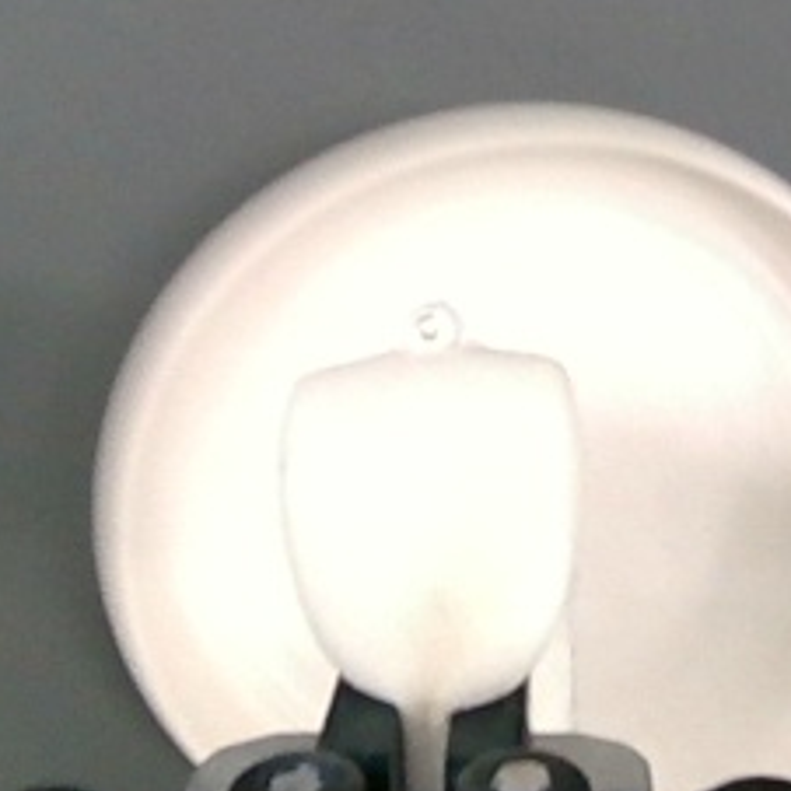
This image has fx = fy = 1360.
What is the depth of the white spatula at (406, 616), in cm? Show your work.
Real span ≈ 2.6 cm
Opposite edges: (306, 616), (561, 616)
Span in pixels = 561 - 306 = 255 px
Depth = focal length × real span / span in pixels = 1360 × 2.6 / 255 = 13.9 cm
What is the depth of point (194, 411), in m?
0.32
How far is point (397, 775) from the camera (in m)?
0.13
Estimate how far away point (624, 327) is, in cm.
33.0
